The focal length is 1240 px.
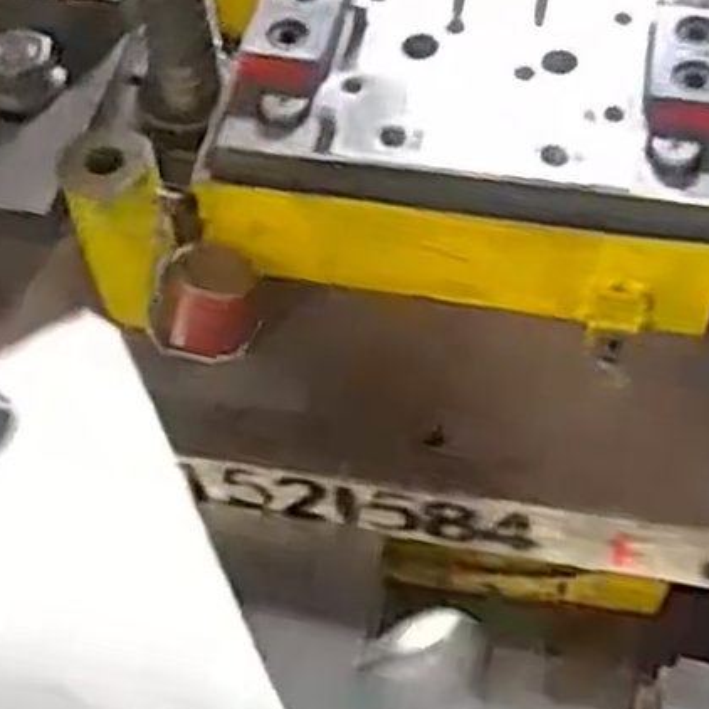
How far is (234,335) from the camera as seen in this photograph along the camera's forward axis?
1.865ft

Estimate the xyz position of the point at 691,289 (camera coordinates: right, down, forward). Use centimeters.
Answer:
(14.9, -2.9, 54.7)

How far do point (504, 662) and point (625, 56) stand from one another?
0.30 metres

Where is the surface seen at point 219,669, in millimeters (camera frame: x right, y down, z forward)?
(-40, 92, 378)

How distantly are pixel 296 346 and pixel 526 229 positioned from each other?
0.12 metres

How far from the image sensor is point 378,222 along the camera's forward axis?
1.804 ft

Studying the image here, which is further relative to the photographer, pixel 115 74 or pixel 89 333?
pixel 115 74

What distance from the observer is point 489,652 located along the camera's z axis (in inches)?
24.50

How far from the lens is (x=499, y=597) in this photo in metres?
0.61

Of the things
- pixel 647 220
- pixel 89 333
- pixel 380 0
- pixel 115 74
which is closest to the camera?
pixel 89 333

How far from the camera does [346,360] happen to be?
56.4cm

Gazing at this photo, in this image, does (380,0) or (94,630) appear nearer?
(94,630)

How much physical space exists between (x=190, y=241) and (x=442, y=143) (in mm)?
125

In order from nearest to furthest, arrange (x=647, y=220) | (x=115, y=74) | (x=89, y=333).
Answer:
(x=89, y=333), (x=647, y=220), (x=115, y=74)

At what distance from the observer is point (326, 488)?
1.819 feet

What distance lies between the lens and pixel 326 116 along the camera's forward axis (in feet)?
1.76

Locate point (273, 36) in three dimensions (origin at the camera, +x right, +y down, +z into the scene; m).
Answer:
(-0.037, -0.145, 0.554)

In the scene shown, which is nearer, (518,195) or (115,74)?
(518,195)

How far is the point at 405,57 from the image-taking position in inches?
22.26

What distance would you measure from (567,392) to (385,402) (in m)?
0.08

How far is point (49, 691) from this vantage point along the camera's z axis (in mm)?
369

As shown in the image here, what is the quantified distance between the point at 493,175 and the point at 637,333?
106 millimetres

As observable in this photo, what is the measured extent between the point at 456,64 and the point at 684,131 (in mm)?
108
